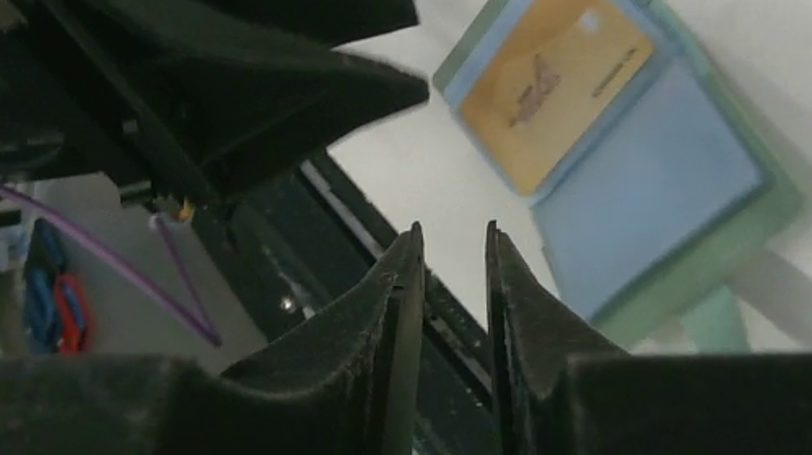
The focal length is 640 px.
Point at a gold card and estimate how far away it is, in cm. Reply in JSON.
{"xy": [568, 56], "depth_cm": 25.3}
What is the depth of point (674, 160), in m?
0.23
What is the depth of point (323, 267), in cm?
39.9
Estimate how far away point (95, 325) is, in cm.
69.3
